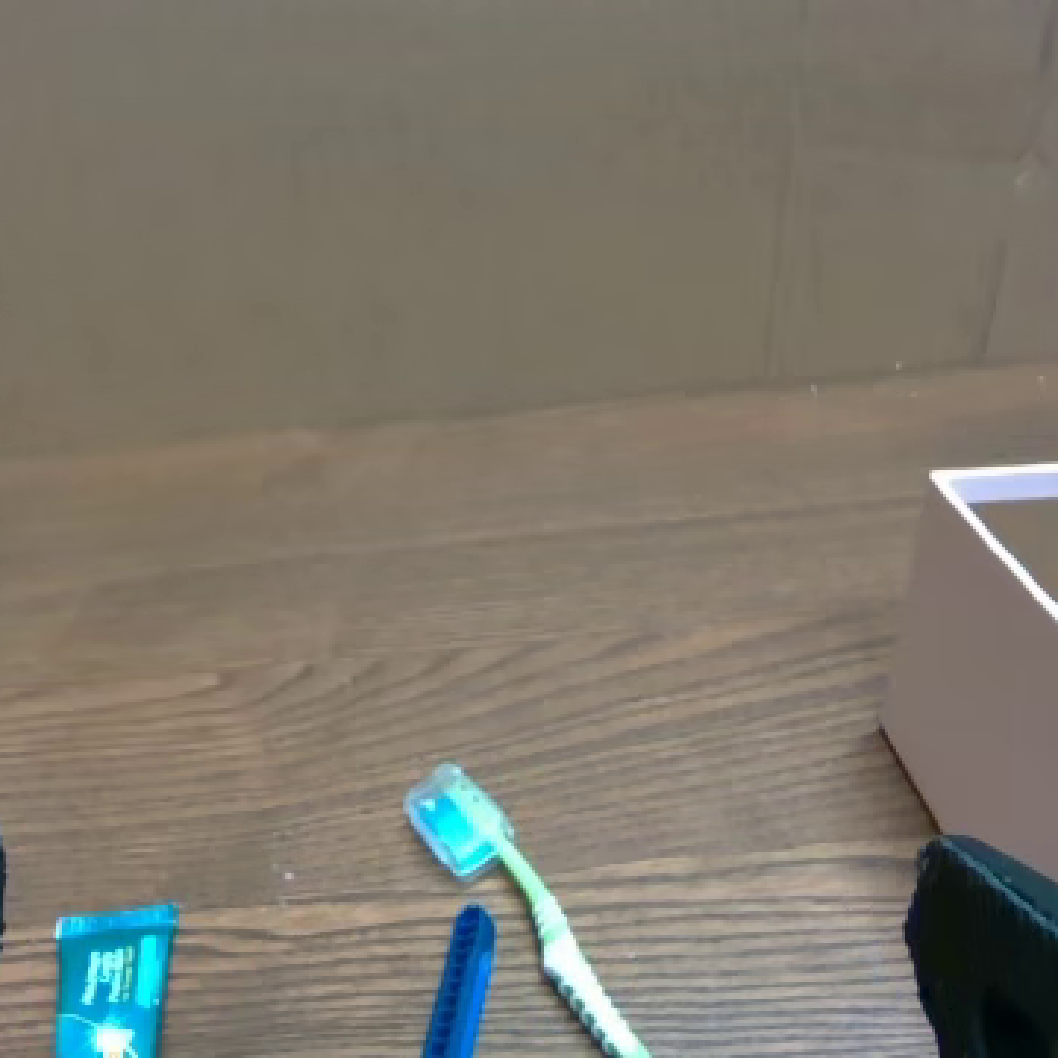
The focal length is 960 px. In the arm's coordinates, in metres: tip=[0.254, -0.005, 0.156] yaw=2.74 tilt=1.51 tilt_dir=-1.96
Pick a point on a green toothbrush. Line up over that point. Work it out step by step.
Green toothbrush: pixel (459, 821)
Going straight down, the gripper lands: below the picture
Offset right in the picture ~ -0.007 m
Offset up in the picture ~ 0.152 m
Picture right, in the arm's axes = (cos(yaw), sin(yaw)) = (cos(2.74), sin(2.74)) = (-0.920, 0.391)
Picture up, in the arm's axes = (-sin(yaw), cos(yaw)) = (-0.391, -0.920)
Move = offset right * picture right + offset up * picture up = -0.007 * (-0.920, 0.391) + 0.152 * (-0.391, -0.920) = (-0.053, -0.143) m
New position = tip + move = (0.254, -0.005) + (-0.053, -0.143) = (0.201, -0.148) m
Distance to move = sqrt((-0.053)**2 + (-0.143)**2) = 0.153 m
Lined up to begin with (within 0.02 m)? 0.153 >= 0.02, so no
